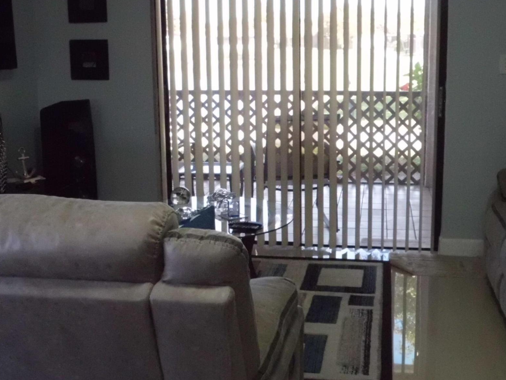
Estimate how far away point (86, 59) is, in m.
4.52
